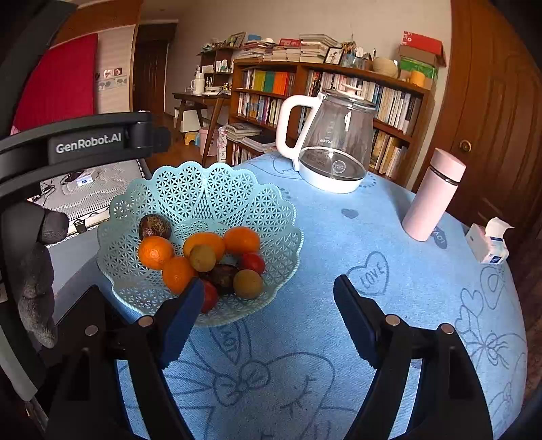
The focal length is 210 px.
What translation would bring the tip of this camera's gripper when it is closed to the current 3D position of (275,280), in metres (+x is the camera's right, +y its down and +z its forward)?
(0.005, 0.014, 0.050)

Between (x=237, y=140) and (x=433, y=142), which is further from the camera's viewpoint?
(x=237, y=140)

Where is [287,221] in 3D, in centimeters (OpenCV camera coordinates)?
(2.1, -0.2, 23.4)

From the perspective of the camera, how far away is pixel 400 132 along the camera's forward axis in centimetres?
79.8

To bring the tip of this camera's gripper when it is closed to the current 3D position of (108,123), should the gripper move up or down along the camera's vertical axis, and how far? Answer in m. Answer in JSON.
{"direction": "up", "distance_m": 0.074}

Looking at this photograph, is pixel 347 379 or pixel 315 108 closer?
pixel 347 379

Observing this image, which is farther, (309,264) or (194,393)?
(309,264)

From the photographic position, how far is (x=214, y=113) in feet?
5.629

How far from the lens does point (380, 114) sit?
2.873 ft

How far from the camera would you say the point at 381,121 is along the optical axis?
0.883 meters

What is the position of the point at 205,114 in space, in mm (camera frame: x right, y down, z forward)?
(-932, -1595, 2680)

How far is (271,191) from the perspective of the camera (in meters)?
0.257

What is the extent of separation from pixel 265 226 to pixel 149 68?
232.48 inches

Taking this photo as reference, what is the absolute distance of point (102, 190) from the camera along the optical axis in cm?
84.6

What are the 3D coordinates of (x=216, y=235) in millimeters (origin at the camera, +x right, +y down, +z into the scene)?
(-55, 13, 211)

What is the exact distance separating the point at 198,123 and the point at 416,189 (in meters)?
2.850

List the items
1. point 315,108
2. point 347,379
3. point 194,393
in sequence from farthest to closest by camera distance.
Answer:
point 315,108 > point 347,379 > point 194,393

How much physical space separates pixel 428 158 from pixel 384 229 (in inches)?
38.30

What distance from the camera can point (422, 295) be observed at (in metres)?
0.216

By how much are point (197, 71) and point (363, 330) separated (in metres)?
3.085

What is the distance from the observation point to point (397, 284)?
229mm

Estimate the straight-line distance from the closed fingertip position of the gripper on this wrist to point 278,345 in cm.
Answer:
8.3

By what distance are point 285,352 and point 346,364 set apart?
6.0cm

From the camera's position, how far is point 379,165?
3.218ft

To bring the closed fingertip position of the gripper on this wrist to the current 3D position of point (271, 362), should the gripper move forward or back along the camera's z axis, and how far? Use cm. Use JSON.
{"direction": "forward", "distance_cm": 2.2}

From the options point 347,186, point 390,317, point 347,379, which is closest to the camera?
point 390,317

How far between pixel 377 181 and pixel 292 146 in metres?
1.084
